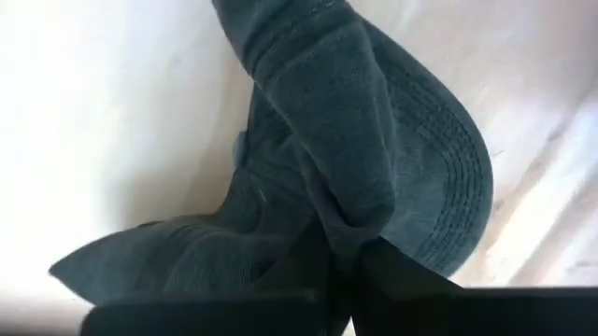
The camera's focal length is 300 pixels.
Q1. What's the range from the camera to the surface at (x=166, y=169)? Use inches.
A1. approximately 5.9 inches

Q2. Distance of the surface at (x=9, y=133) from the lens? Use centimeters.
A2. approximately 13.1 centimeters

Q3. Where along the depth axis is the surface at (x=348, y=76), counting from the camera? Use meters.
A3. approximately 0.102 meters

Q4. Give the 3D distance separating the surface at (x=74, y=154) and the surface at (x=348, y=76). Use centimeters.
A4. approximately 13.0 centimeters

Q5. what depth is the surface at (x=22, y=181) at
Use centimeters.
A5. approximately 13.9 centimeters

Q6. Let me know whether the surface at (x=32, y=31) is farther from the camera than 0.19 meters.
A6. nope

